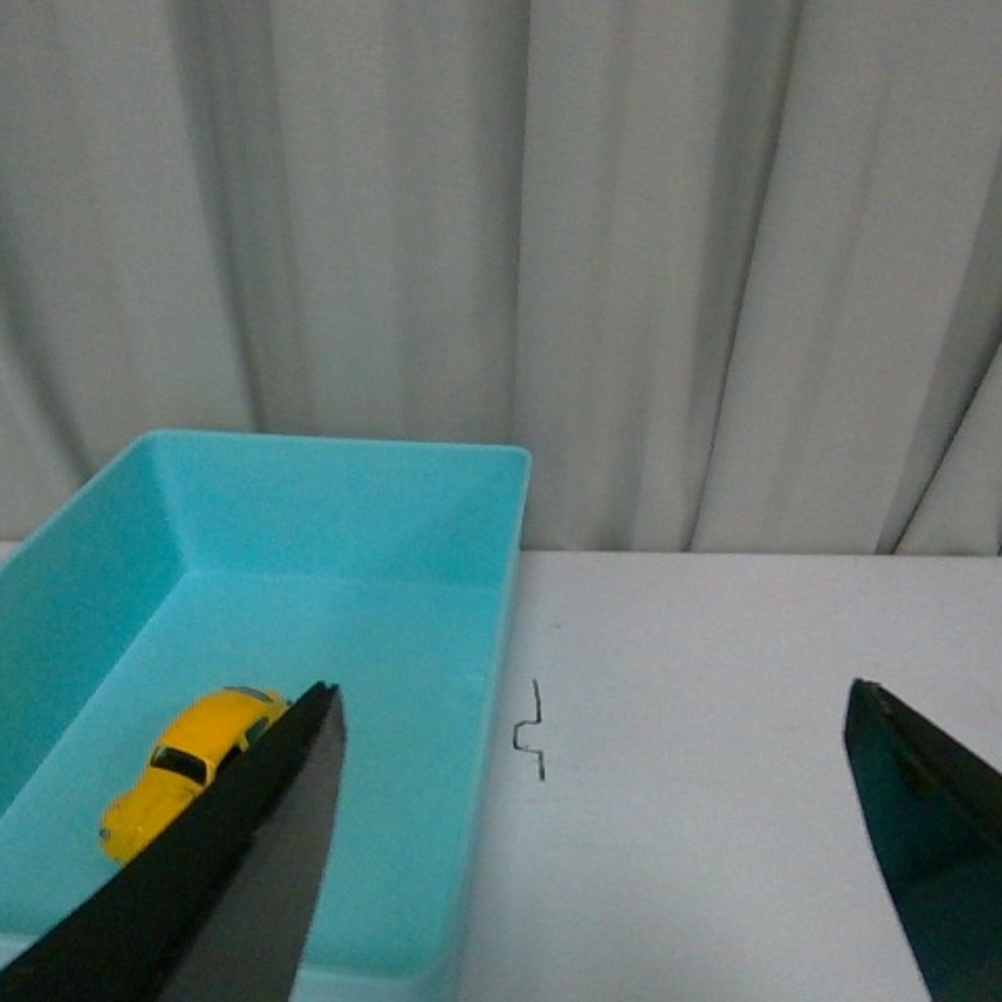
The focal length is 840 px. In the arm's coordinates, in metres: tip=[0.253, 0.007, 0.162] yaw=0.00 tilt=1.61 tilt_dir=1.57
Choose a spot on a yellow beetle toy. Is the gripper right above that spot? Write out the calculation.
Yellow beetle toy: pixel (182, 771)
Where the gripper would land: below the image
Gap right in the image ≈ -0.146 m
Gap up in the image ≈ 0.191 m
Image right, in the arm's axes = (cos(yaw), sin(yaw)) = (cos(0.00), sin(0.00)) = (1.000, 0.000)
Image up, in the arm's axes = (-sin(yaw), cos(yaw)) = (0.000, 1.000)
Move = gap right * image right + gap up * image up = -0.146 * (1.000, 0.000) + 0.191 * (0.000, 1.000) = (-0.146, 0.191) m
Goal = tip + move = (0.253, 0.007) + (-0.146, 0.191) = (0.107, 0.198) m
Distance to move = sqrt((-0.146)^2 + 0.191^2) = 0.240 m
Lined up (within 0.02 m)? 0.240 >= 0.02, so no
